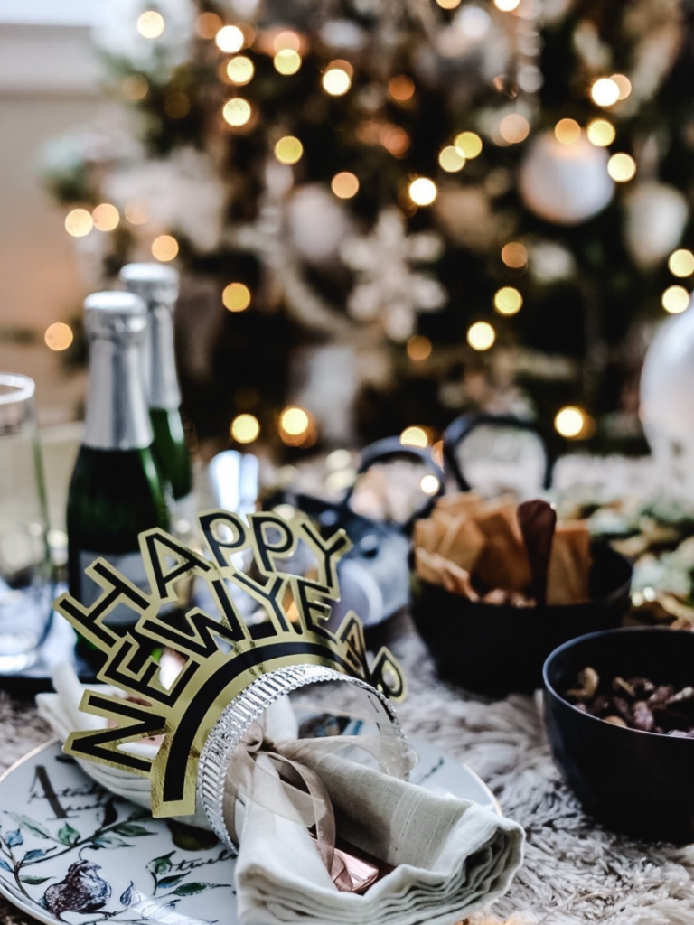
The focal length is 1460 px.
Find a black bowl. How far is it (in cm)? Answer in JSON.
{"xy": [513, 630], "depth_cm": 88.5}
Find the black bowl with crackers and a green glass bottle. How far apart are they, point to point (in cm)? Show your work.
Black bowl with crackers: pixel (508, 590), depth ≈ 93.3 cm
Green glass bottle: pixel (114, 453), depth ≈ 95.9 cm
Difference in the image plane ≈ 27.0 cm
Depth difference = 95.9 - 93.3 = 2.6 cm
Total distance = √(difference in the image plane² + depth difference²) = √(27.0² + 2.6²) = 27.1 cm
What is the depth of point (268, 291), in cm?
177.1
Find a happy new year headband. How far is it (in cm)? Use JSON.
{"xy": [211, 641], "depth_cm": 73.1}
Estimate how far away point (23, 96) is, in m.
2.115
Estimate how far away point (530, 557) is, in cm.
91.8
